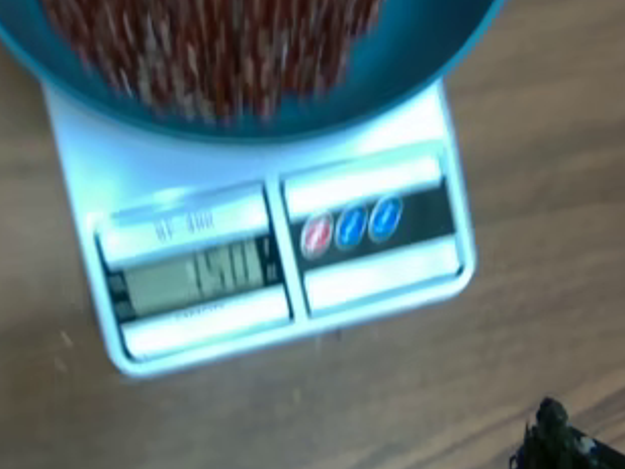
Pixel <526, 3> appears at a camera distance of 31 centimeters.
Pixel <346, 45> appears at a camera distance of 24 centimeters.
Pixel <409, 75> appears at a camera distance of 20 centimeters.
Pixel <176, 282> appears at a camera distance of 25 centimeters.
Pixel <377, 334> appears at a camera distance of 29 centimeters.
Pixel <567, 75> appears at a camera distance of 31 centimeters.
